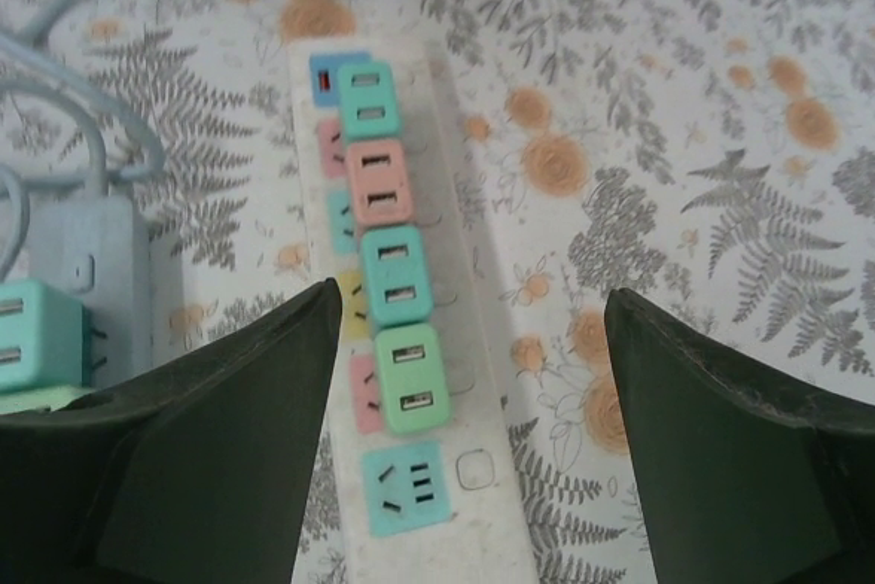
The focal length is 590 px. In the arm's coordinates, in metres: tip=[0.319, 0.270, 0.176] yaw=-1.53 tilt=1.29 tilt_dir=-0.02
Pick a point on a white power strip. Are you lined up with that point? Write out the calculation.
White power strip: pixel (481, 546)
Where the gripper would land if lowered straight down: (432, 362)
Error right in the image ≈ 0.028 m
Error up in the image ≈ -0.068 m
Image right, in the arm's axes = (cos(yaw), sin(yaw)) = (cos(-1.53), sin(-1.53)) = (0.041, -0.999)
Image up, in the arm's axes = (-sin(yaw), cos(yaw)) = (0.999, 0.041)
Move = error right × image right + error up × image up = 0.028 × (0.041, -0.999) + (-0.068) × (0.999, 0.041) = (-0.067, -0.031) m
New position = tip + move = (0.319, 0.270) + (-0.067, -0.031) = (0.252, 0.239) m
Distance to move = √((-0.067)² + (-0.031)²) = 0.074 m
Lined up (within 0.02 m)? 0.074 ≥ 0.02, so no
